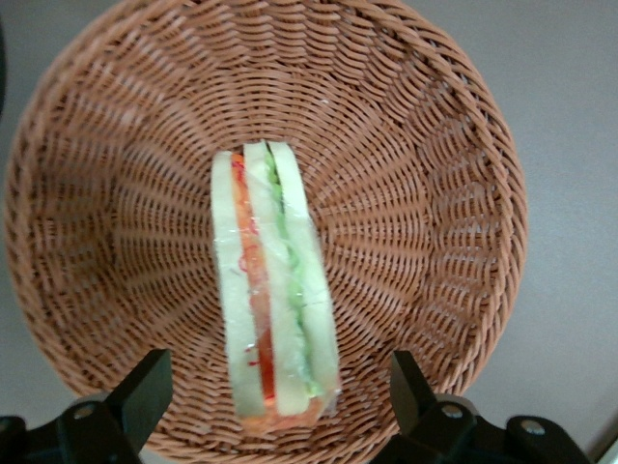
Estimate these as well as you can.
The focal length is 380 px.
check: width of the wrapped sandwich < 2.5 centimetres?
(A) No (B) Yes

A

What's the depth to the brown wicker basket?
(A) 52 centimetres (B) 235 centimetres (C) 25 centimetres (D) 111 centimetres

C

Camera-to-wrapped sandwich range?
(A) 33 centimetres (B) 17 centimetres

B

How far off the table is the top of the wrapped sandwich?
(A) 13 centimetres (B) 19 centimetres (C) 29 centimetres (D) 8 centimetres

A

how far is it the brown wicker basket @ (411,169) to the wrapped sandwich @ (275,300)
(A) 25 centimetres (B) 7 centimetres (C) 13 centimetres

C

